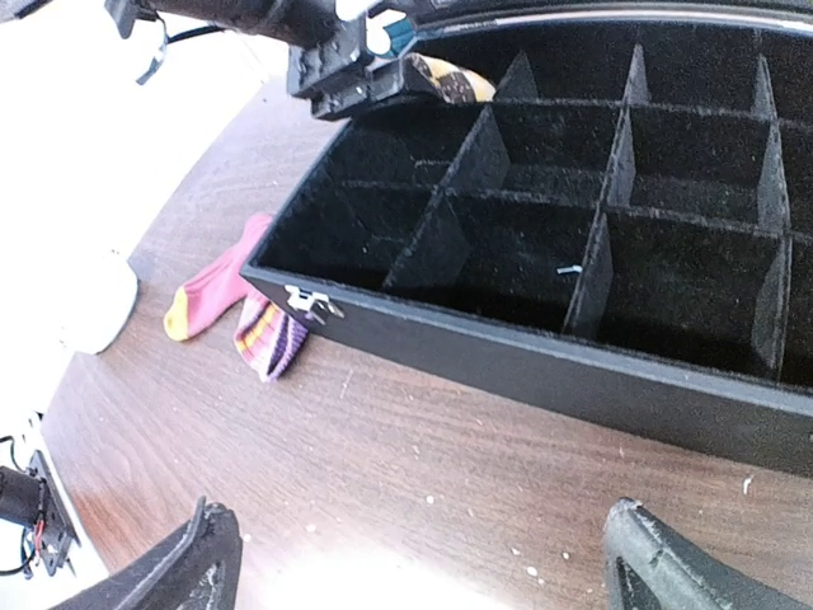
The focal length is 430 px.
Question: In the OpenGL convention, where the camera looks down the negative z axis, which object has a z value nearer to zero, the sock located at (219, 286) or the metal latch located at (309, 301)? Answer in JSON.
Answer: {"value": "the metal latch"}

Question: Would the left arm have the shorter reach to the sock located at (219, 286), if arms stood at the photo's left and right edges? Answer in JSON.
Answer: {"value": "yes"}

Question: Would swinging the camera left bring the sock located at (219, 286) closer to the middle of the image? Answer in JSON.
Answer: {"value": "yes"}

